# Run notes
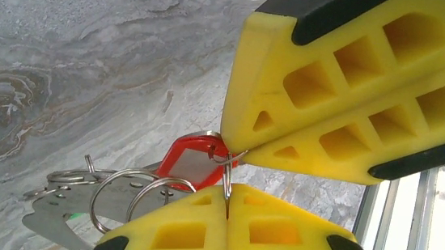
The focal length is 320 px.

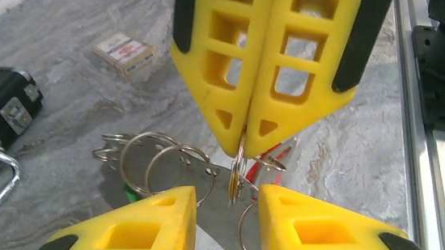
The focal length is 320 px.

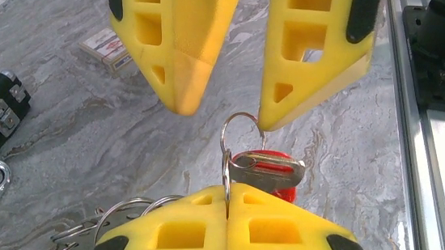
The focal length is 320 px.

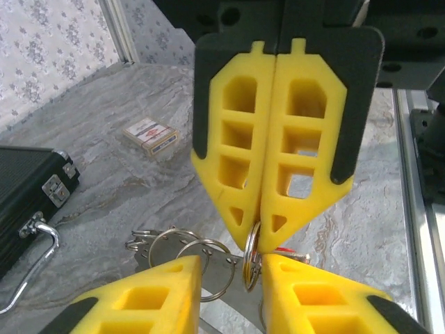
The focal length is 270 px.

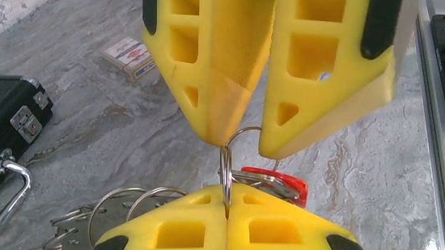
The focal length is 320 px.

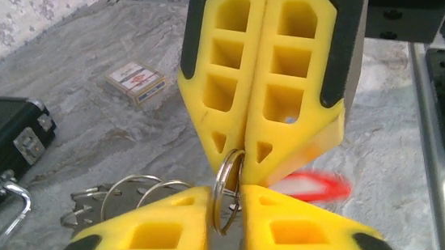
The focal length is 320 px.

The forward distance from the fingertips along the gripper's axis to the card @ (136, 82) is 35 cm.
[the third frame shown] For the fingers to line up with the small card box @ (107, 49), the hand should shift 17 cm to the left.
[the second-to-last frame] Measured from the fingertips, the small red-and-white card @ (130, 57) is 40 cm away.
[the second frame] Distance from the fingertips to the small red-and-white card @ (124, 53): 41 cm.
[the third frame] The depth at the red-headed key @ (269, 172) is 11 cm.
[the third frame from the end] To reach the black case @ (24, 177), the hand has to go left.
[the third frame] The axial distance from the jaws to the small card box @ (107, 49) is 36 cm.
